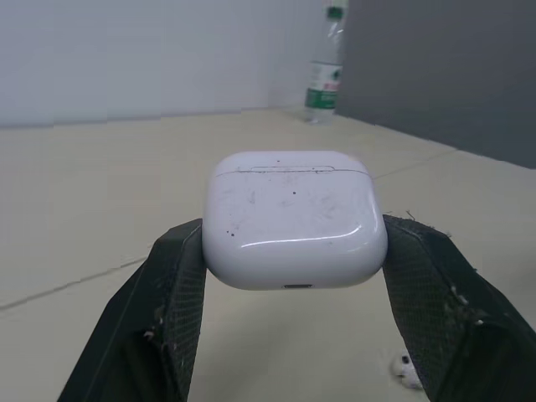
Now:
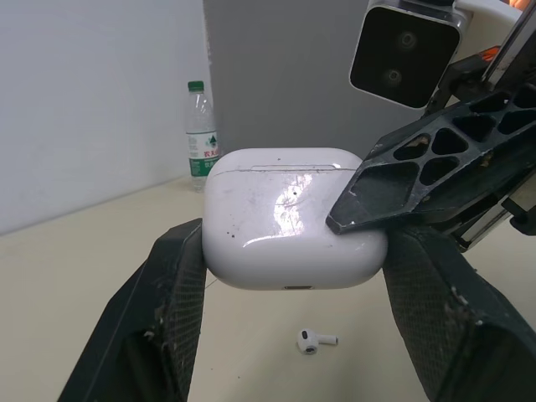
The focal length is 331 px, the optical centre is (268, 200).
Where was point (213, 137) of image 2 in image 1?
[338, 71]
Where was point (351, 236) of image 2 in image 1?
moved
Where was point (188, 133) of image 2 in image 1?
[314, 62]
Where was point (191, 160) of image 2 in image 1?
[309, 90]
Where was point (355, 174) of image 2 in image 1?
moved
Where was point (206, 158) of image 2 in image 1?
[324, 91]
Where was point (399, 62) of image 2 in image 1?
out of view
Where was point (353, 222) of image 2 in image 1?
moved
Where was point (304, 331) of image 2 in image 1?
hidden
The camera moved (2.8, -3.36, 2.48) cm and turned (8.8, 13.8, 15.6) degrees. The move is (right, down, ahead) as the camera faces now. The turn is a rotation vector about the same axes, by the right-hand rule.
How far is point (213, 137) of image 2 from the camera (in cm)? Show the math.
Match in image 1: (338, 71)
Lens distortion: small
Without the rotation = (338, 71) rotated by (-8.8, -13.8, -15.6) degrees = (228, 125)
Shift in x = 228 − 213 = 15 px
Pixels from centre = 228 − 268 = -40 px
Depth = (focal length × move right − pixels from centre × move ahead) ÷ shift = (331 × 2.8 − (-40) × 2.48) ÷ 15 = (926.8 − (-99.2)) ÷ 15 = 1026 ÷ 15 = 68.4 cm
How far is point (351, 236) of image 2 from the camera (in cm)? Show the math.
Match in image 1: it moved, so can't triangulate
Depth by eye ≈ 8.5 cm
